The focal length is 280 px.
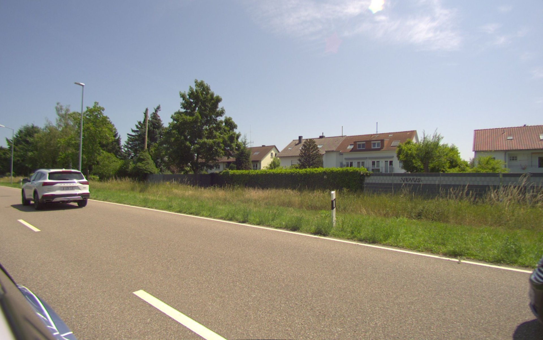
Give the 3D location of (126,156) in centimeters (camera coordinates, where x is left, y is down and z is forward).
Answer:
(2350, -205, 4721)

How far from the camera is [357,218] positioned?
31.8 feet

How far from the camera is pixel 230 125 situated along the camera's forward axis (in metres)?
27.3

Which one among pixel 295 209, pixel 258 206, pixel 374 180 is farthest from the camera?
pixel 374 180

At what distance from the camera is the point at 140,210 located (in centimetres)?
1306

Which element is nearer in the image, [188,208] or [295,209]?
[295,209]

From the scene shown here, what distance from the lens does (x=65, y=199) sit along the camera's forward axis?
10875mm

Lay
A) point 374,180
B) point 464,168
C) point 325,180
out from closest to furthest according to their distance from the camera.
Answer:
point 374,180, point 325,180, point 464,168

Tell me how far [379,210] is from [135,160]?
126 ft

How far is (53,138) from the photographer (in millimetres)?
45276

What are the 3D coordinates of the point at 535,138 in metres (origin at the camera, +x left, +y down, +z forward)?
(-34.48, -3.85, 36.28)

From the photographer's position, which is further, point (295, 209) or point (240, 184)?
point (240, 184)

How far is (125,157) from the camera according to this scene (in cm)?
4642

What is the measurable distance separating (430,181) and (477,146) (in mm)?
30591

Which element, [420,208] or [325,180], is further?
[325,180]

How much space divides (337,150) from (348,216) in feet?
138

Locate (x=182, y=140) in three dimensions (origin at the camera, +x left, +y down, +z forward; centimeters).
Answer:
(700, -230, 2330)

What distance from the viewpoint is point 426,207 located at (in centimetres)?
923

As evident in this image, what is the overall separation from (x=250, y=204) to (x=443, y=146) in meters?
13.6

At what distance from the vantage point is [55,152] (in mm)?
46719

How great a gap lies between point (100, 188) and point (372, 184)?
595 inches

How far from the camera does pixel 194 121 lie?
23.8 meters

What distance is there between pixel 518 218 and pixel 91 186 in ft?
48.4
